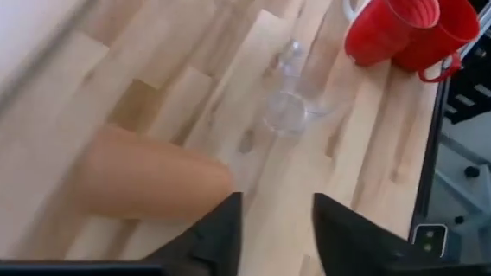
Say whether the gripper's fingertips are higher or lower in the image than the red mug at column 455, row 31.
lower
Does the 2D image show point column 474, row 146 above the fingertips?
yes
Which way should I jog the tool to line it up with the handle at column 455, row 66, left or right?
right
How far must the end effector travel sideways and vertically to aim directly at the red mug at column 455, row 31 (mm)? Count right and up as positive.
275, 90
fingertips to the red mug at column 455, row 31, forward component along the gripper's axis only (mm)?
340
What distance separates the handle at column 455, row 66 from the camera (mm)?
376
